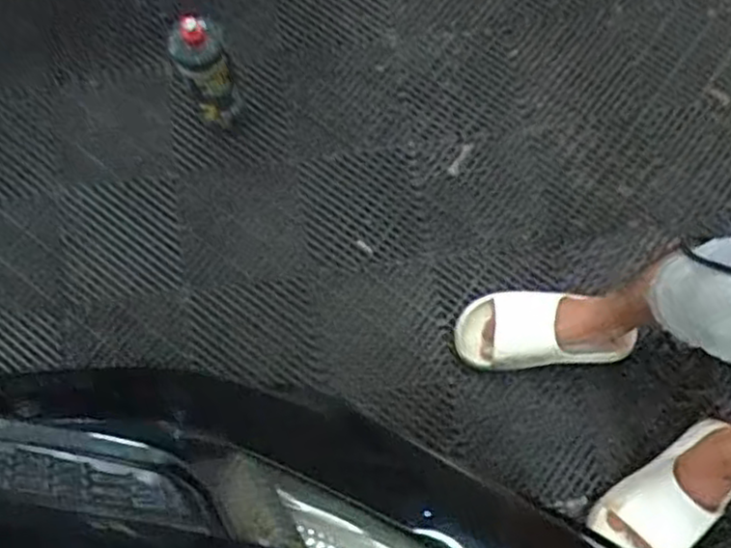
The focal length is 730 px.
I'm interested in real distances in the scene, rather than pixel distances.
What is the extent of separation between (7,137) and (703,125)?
117.4cm

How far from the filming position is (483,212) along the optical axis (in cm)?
117.3

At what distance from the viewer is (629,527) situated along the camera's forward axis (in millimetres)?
1043

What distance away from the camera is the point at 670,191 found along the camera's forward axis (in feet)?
3.903

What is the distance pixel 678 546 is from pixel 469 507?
299 mm

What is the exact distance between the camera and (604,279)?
115.0 cm

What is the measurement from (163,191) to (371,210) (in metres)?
0.333

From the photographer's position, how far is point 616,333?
3.377ft

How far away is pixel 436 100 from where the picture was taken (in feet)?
3.917

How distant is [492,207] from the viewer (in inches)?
46.33

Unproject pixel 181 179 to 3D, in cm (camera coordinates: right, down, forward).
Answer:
(-29.1, -14.9, 115.1)

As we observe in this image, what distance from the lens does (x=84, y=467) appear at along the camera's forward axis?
546 mm

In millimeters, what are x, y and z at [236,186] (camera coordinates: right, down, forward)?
(-205, -139, 1158)

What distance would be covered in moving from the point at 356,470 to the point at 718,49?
36.65 inches

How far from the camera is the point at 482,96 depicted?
47.33 inches

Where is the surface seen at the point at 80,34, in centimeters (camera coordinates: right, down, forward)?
(-47.7, -40.2, 122.2)

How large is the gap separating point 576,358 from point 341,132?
50.9 cm

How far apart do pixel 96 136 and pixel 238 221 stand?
276 millimetres
